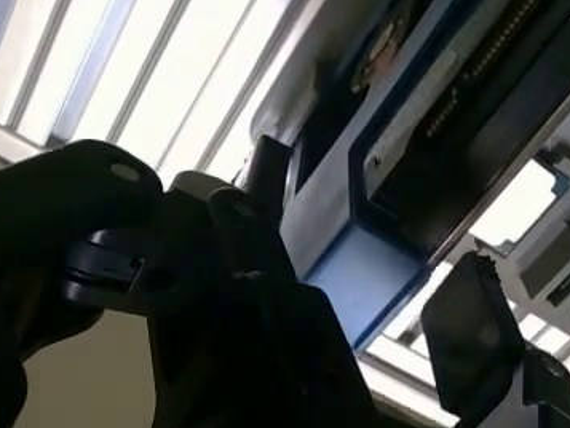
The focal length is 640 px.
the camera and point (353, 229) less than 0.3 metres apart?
yes

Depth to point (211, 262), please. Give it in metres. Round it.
~0.11 metres

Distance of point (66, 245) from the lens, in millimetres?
~93 millimetres

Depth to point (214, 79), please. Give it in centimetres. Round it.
~28 centimetres

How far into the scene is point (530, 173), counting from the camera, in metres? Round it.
~0.26 metres

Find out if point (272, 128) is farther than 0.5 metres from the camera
no

